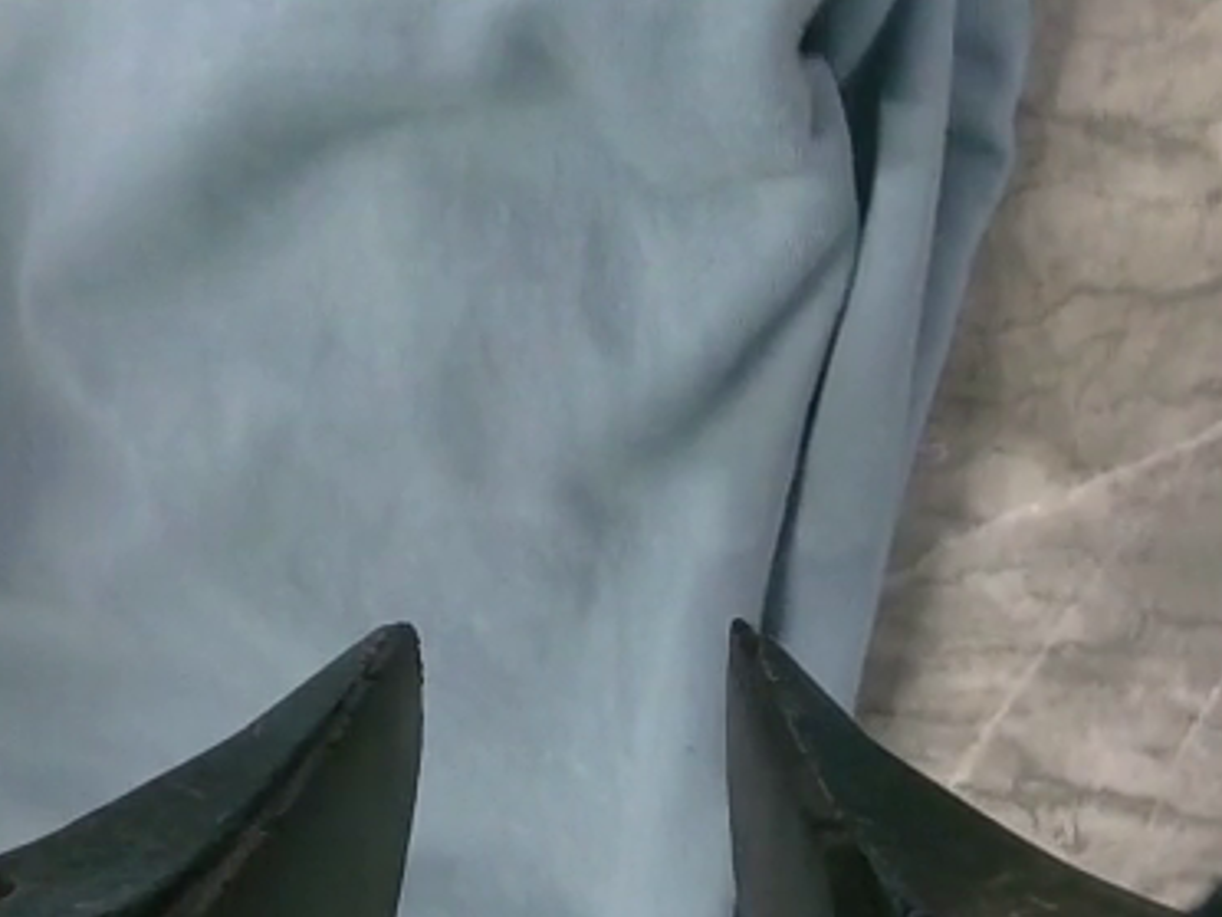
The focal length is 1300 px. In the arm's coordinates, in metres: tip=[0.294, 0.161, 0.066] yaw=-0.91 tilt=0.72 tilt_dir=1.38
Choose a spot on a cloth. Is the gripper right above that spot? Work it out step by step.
Cloth: at (198, 215)
Going straight down, the gripper lands at: (699, 557)
Error right in the picture ≈ -0.066 m
Error up in the picture ≈ 0.044 m
Picture right, in the arm's axes = (cos(yaw), sin(yaw)) = (cos(-0.91), sin(-0.91)) = (0.614, -0.790)
Picture up, in the arm's axes = (-sin(yaw), cos(yaw)) = (0.790, 0.614)
Move = error right × picture right + error up × picture up = -0.066 × (0.614, -0.790) + 0.044 × (0.790, 0.614) = (-0.006, 0.079) m
New position = tip + move = (0.294, 0.161) + (-0.006, 0.079) = (0.288, 0.240) m
Length of the move = √((-0.006)² + 0.079²) = 0.079 m
Lined up (within 0.02 m)? 0.079 ≥ 0.02, so no
